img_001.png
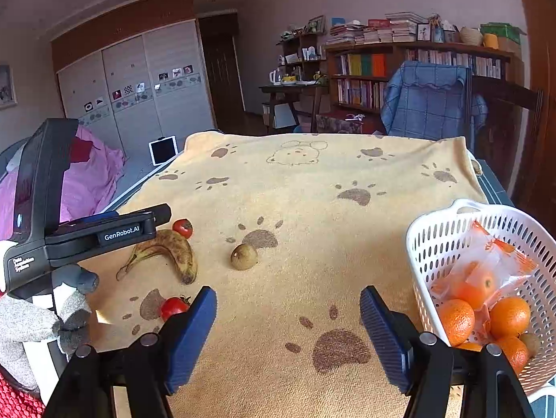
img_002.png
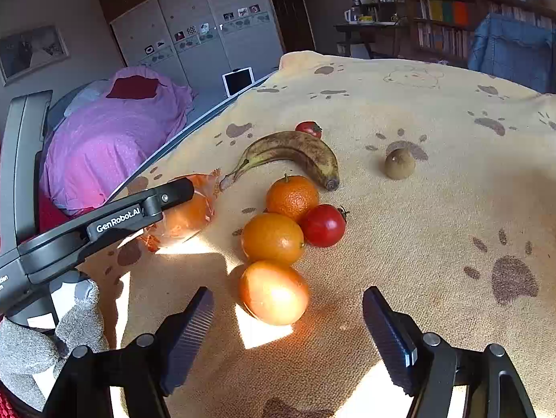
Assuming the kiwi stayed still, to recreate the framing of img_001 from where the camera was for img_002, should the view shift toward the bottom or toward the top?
toward the top
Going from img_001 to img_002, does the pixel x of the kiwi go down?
no
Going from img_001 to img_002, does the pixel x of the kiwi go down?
no
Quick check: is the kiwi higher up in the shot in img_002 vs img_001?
yes
